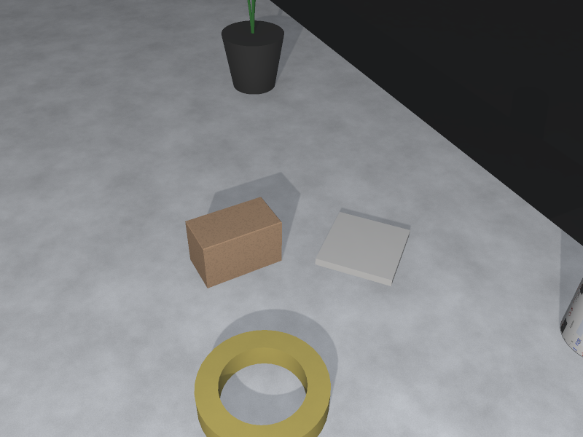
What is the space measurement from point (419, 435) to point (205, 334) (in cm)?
21.6

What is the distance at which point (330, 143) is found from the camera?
822mm

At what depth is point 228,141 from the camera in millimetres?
821

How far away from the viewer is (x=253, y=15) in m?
0.872

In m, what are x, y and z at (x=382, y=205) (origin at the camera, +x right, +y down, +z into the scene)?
(0.113, -0.016, 0.718)

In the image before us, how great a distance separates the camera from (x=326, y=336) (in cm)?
56.5

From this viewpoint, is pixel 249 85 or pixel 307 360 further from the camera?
pixel 249 85

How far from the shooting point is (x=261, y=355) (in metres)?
0.532

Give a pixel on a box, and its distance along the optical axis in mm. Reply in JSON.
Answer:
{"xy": [234, 241], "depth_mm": 587}

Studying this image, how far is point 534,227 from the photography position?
0.692 meters

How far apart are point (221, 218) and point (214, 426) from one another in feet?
0.716

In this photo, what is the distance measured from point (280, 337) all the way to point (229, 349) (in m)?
0.047

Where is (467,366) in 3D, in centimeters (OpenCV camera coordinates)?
(16.3, 13.8, 54.1)

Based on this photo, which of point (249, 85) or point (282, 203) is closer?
point (282, 203)

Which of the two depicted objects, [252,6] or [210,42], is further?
[210,42]

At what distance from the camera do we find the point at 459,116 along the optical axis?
224.9cm

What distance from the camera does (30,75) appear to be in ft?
3.149

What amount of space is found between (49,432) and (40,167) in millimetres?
394
